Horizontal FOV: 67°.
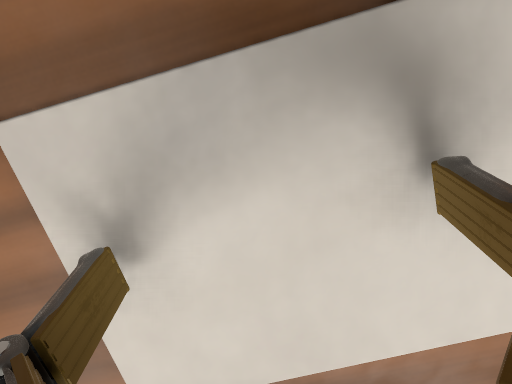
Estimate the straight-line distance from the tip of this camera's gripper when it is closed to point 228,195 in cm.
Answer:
2.6

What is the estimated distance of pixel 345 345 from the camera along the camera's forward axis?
0.697 ft

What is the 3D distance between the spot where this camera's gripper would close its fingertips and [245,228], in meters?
0.019

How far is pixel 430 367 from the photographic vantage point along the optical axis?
0.728 ft

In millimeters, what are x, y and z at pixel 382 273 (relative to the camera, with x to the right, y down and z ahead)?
(65, 42, 196)

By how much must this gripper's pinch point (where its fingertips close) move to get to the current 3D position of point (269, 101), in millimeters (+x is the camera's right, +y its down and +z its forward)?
(0, -56, -6)

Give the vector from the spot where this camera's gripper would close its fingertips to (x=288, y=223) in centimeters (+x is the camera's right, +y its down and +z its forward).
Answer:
(1.0, -0.1, 1.5)

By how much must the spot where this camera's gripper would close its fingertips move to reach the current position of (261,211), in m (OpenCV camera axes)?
(-0.004, -0.007, 0.013)

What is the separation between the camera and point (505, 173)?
177 mm

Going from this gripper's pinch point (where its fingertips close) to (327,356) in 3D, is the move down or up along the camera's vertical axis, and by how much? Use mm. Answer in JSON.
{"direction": "down", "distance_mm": 76}

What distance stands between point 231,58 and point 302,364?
16.8 centimetres

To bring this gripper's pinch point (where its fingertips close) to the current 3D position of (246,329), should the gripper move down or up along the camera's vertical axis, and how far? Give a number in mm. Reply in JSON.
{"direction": "down", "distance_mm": 59}

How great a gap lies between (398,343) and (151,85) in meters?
0.185

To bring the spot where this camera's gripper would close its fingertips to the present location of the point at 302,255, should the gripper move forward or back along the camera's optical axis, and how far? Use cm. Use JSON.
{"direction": "forward", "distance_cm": 2.1}

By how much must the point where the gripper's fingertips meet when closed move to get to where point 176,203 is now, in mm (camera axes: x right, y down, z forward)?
(-44, -11, 11)

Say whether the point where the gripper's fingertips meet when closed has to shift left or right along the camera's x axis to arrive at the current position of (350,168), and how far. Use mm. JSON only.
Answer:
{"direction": "right", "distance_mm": 37}

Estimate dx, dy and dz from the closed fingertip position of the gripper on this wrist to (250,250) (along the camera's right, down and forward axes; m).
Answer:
(-0.009, 0.013, 0.020)

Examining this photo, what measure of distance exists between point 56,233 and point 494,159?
21.0cm

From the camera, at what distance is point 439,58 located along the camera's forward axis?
0.160 meters

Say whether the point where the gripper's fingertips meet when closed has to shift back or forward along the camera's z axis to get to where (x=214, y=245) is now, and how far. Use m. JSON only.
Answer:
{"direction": "forward", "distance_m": 0.019}
